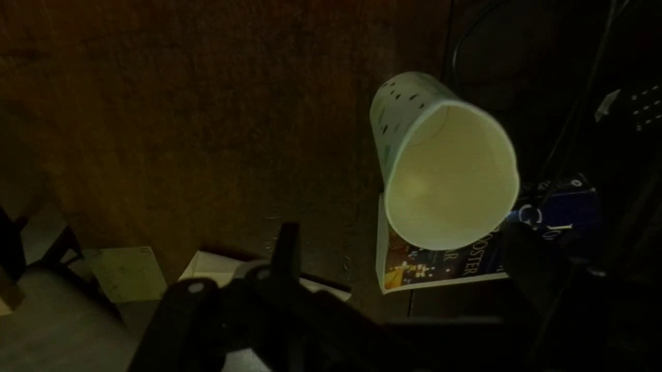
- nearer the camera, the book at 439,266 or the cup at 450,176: cup
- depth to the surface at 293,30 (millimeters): 261
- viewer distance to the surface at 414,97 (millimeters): 216
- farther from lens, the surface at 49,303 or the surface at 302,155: surface at 49,303
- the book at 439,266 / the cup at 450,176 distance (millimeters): 131
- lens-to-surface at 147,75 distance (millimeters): 271
